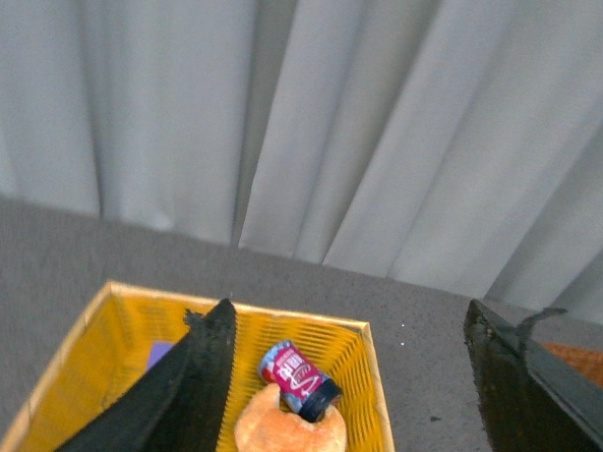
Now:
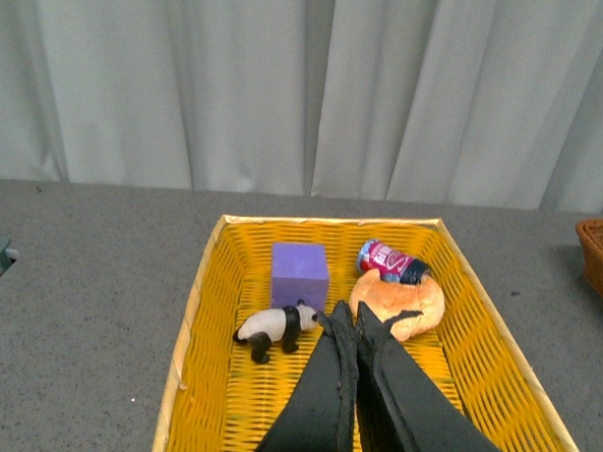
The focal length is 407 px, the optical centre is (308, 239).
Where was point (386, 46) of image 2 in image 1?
[344, 106]
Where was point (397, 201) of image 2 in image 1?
[334, 267]
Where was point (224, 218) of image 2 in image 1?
[109, 287]
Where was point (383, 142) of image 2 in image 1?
[327, 206]
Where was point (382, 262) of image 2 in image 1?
[287, 377]
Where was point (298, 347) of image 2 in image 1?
out of view
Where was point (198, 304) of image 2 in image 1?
[22, 437]
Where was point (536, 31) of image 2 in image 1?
[514, 124]
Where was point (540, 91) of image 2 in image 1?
[507, 186]
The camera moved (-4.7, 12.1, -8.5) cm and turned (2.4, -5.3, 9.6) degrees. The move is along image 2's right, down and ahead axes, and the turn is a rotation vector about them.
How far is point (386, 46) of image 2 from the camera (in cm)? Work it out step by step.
Match in image 1: (344, 106)
Lens distortion: small
Without the rotation = (344, 106) rotated by (-2.4, 5.3, -9.6) degrees = (360, 116)
Disparity in y = 116 - 46 = 70 px
Pixels from centre = 116 - 239 = -123 px
Depth = (focal length * move down - pixels from centre * move ahead) / disparity = (407 * 12.1 - (-123) * (-8.5)) / 70 = (4924.7 - 1045.5) / 70 = 3879.2 / 70 = 55.4 cm
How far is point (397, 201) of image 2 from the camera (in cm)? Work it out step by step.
Match in image 1: (334, 267)
Lens distortion: small
Without the rotation = (334, 267) rotated by (-2.4, 5.3, -9.6) degrees = (378, 277)
Disparity in y = 277 - 201 = 76 px
Pixels from centre = 277 - 239 = 38 px
Depth = (focal length * move down - pixels from centre * move ahead) / disparity = (407 * 12.1 - 38 * (-8.5)) / 76 = (4924.7 - (-323)) / 76 = 5247.7 / 76 = 69.0 cm
